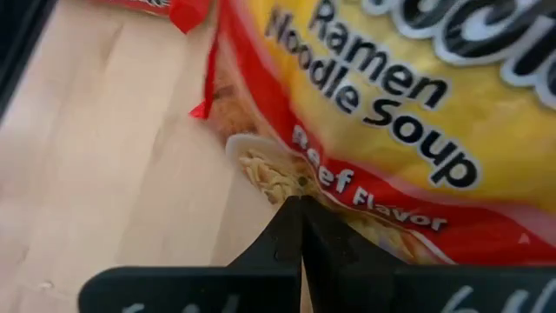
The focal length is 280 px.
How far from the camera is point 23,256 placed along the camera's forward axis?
0.14 metres

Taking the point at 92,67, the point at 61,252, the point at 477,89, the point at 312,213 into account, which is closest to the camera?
the point at 477,89

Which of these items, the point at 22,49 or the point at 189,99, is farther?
the point at 22,49

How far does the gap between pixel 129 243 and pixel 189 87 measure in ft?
0.27

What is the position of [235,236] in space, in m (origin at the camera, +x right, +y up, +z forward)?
(-0.017, -0.034, 0.123)

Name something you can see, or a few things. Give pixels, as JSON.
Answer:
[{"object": "packet", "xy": [381, 130]}]

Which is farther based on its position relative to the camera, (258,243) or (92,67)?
(92,67)

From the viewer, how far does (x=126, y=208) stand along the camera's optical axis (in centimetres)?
13.5

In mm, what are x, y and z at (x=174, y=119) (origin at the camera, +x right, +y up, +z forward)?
(-52, 20, 143)

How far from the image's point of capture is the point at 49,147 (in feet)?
0.50

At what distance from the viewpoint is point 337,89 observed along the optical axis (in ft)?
0.22

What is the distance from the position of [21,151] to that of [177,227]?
0.11 meters

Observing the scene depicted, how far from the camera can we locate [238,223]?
124mm

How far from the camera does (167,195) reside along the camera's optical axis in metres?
0.13

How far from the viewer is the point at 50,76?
166 millimetres

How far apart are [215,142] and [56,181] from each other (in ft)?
0.29

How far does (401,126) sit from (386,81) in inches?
0.45

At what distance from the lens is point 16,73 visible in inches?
6.79
